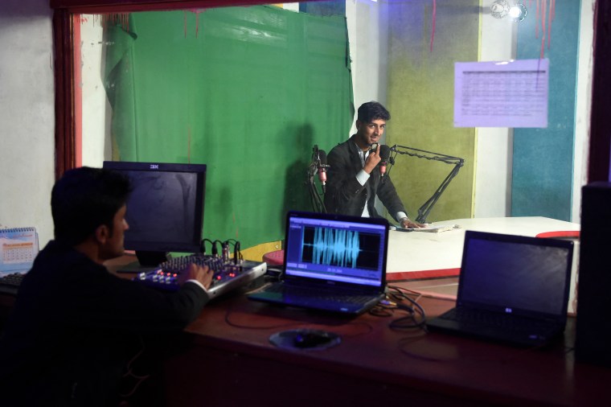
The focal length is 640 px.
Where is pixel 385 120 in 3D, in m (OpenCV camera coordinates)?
(0.54, -0.57, 4.33)

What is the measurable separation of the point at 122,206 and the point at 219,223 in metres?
2.03

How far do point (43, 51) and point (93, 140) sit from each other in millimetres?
425

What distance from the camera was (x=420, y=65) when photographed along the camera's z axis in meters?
4.93

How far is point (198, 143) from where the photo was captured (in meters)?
3.43

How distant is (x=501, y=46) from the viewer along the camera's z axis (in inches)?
195

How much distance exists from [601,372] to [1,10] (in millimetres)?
2316

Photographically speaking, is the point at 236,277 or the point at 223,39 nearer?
the point at 236,277

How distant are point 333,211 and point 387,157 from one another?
0.52m

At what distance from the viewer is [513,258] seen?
1.71 metres

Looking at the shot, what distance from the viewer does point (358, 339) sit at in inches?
63.1

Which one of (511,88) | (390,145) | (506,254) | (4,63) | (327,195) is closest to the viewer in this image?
(506,254)

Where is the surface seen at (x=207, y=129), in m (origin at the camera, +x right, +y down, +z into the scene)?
(-0.53, -0.41, 3.49)

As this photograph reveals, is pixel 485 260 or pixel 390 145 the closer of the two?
pixel 485 260

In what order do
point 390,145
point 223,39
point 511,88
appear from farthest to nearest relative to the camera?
point 390,145
point 223,39
point 511,88

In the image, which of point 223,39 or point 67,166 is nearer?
point 67,166

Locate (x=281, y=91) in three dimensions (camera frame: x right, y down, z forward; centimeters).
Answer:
(-15, -73, 416)

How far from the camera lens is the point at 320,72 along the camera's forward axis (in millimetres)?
4480

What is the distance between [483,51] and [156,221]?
3.57m

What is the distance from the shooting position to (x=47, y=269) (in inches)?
59.0

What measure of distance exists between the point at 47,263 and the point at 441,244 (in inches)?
83.6

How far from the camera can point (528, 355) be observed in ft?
4.87

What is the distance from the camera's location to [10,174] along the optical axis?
8.12ft
